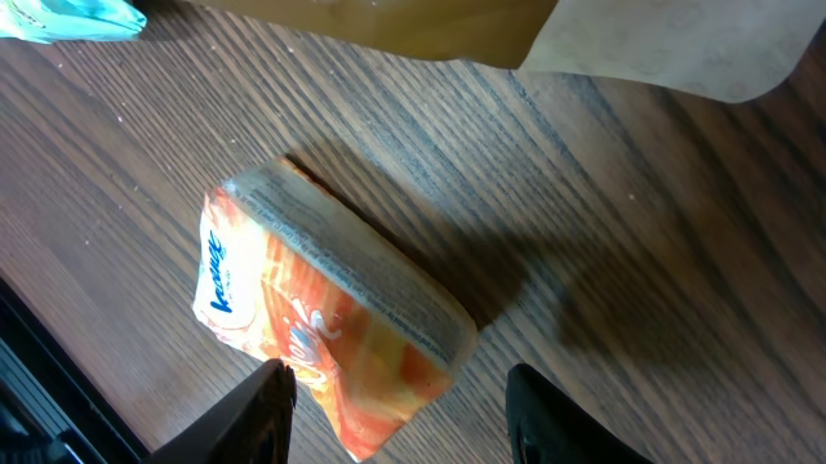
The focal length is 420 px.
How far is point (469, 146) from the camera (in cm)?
9.5
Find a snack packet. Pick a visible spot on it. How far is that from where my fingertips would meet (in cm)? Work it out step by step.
Where the fingertips would meet: pixel (408, 383), depth ≈ 9.5 cm
Snack packet: pixel (314, 297), depth ≈ 9.4 cm
Forward = object depth - fingertip depth = 9.4 - 9.5 = -0.1 cm
Right of the fingertips ≈ -2.1 cm
Down from the fingertips ≈ -2.0 cm
Total distance = sqrt(forward^2 + right^2 + down^2) = sqrt((-0.1)^2 + (-2.1)^2 + (-2.0)^2) = 2.9 cm
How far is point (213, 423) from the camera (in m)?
0.065
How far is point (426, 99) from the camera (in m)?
0.095
